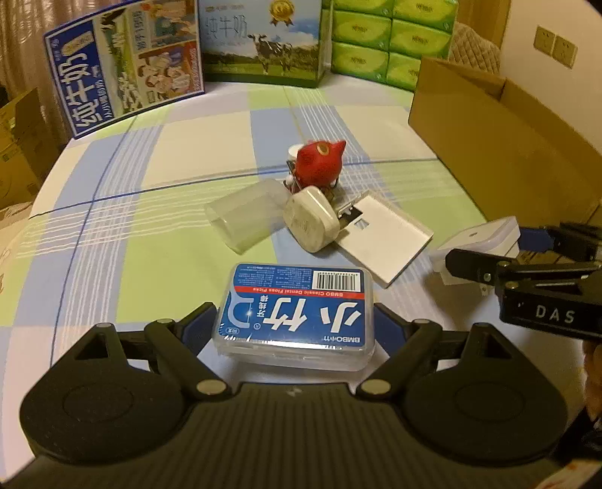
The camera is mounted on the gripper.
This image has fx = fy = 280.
Q1. I want to know how far the point at column 365, row 191 is from the camera. [centimeters] Format: JSON
A1. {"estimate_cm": 29.7}

Q2. Based on this photo, what's the distance between the point at column 248, row 11 and the point at column 211, row 125 in centimeters? Format: JSON
A2. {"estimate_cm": 25.6}

Q3. The point at column 365, row 191 to the point at column 121, row 261, how far in centimeters? Format: JSON
A3. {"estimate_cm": 26.2}

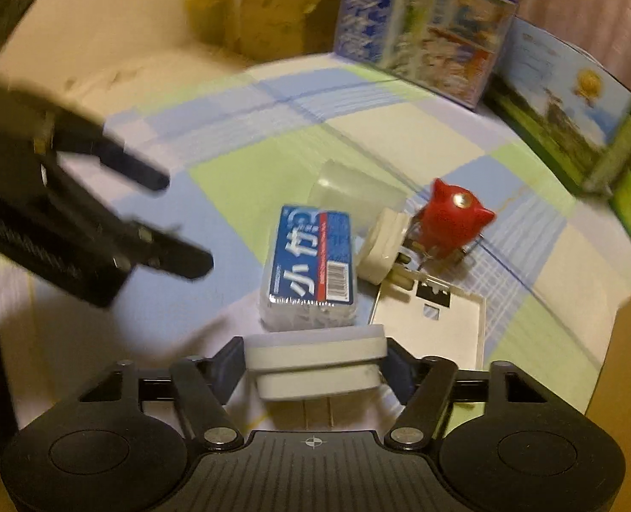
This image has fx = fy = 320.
Q4. I want to know how far the point at column 208, row 190 is from the camera. [centimeters] Format: JSON
A4. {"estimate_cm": 25.6}

Q5. Based on this photo, what's the distance between the point at column 403, row 1 and the point at column 208, row 190 in centimeters? Format: JSON
A5. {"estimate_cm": 44.3}

Q6. The point at column 276, row 419 to the point at column 180, row 42, how far in centimeters? Format: JSON
A6. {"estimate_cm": 178.1}

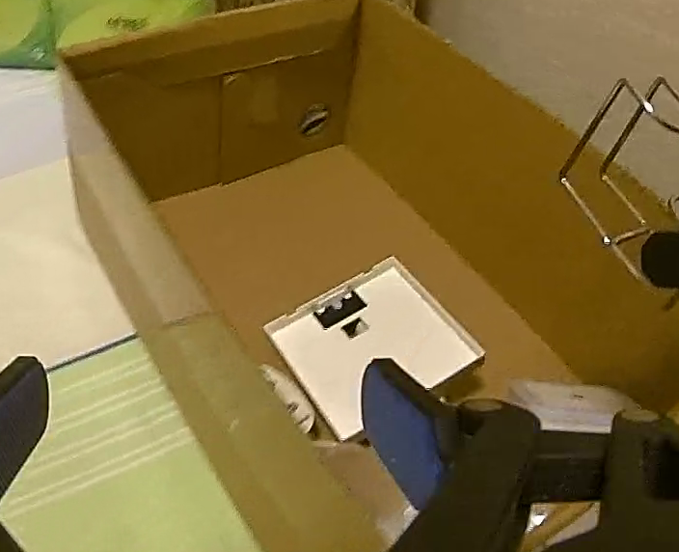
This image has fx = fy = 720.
Q7. I want to know how far the point at column 97, row 363 is from the camera. [centimeters] Format: JSON
A7. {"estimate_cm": 37.8}

Q8. Based on this photo, what's the distance between the point at column 336, row 17 and the point at column 119, row 194 in centimeters? Format: JSON
A8. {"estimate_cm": 21.6}

Q9. The point at column 505, row 352 to the point at column 239, row 43, how far in centimeters? Format: JSON
A9. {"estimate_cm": 24.6}

